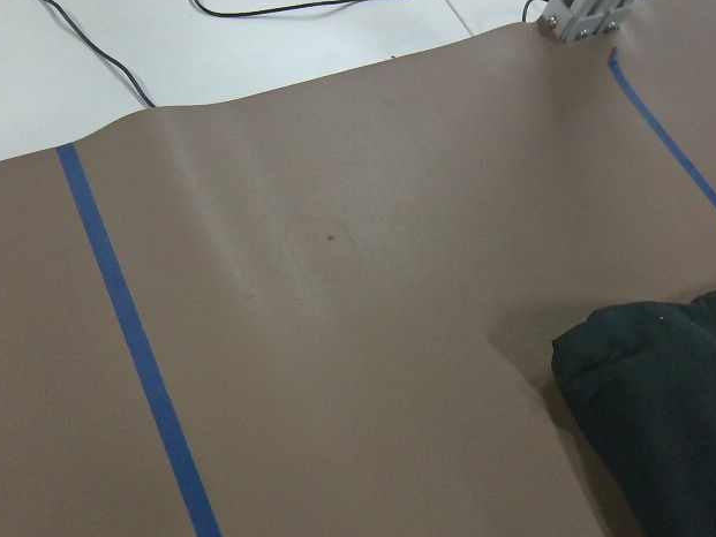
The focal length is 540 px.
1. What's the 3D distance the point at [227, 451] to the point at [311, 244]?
Approximately 4.9 inches.
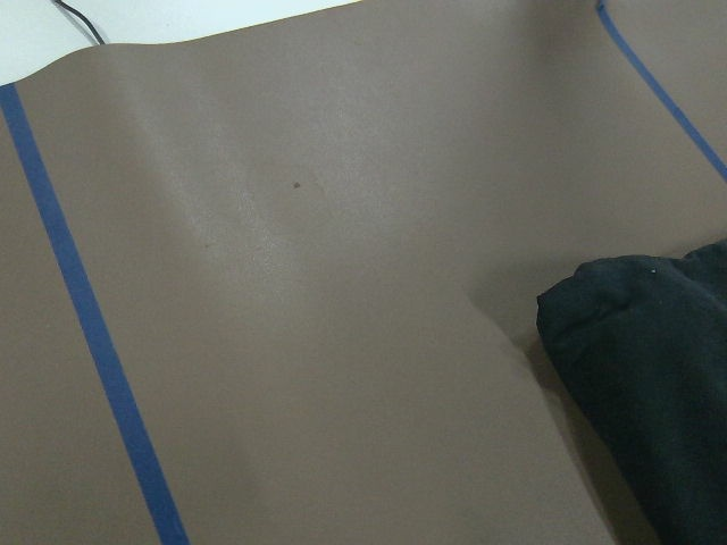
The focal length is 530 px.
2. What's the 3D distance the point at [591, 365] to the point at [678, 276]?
Approximately 3.0 inches.
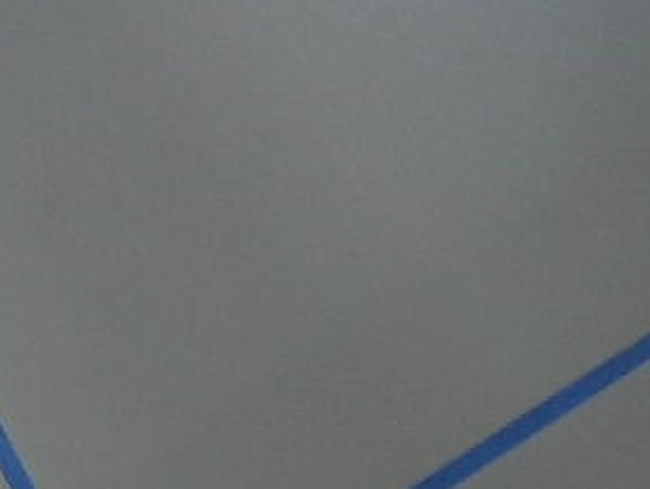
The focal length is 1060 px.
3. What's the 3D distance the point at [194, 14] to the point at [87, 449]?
Approximately 9.0 inches.
